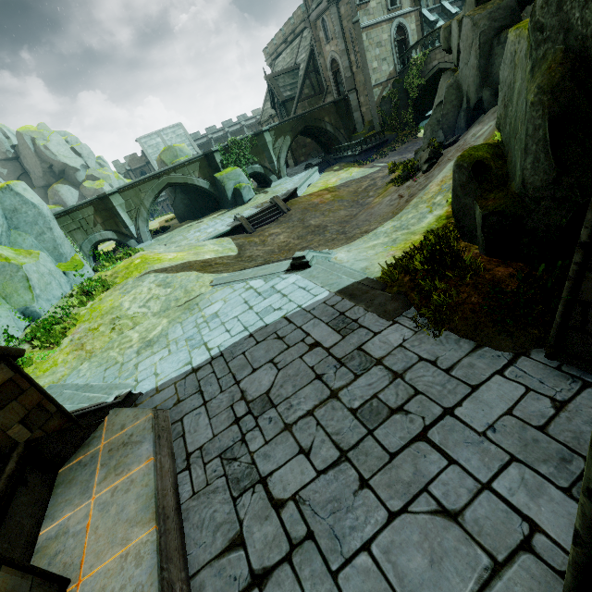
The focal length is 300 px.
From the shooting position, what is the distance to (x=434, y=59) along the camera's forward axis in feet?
85.0

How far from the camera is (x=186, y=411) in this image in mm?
5746

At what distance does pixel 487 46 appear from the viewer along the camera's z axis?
1160 centimetres

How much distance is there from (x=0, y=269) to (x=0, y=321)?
2.34m

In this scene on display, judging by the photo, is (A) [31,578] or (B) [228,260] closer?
(A) [31,578]

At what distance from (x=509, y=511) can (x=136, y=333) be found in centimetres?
1028

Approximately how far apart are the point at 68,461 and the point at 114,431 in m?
0.82

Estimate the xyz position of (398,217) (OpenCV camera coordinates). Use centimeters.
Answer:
(417, -319, 1206)

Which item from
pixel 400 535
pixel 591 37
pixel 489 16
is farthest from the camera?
pixel 489 16

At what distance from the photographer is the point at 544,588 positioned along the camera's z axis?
7.85ft

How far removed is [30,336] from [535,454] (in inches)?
581

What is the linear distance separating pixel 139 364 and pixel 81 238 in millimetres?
21807

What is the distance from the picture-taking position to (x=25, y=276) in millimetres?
12422

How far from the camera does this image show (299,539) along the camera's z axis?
3.29 m

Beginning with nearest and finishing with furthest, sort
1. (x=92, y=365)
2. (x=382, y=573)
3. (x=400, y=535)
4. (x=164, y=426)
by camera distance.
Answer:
(x=382, y=573), (x=400, y=535), (x=164, y=426), (x=92, y=365)

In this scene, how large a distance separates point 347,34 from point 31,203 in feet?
99.6

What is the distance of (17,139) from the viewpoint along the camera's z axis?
45.4 metres

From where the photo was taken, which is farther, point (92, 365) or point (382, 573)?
point (92, 365)

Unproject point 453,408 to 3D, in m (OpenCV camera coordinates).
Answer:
(2.09, 1.49, 3.92)

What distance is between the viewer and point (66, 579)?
11.3 ft

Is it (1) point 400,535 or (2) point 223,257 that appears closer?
(1) point 400,535

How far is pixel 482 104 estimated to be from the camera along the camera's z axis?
1268cm

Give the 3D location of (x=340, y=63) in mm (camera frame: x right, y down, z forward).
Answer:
(4545, -23566, 29984)
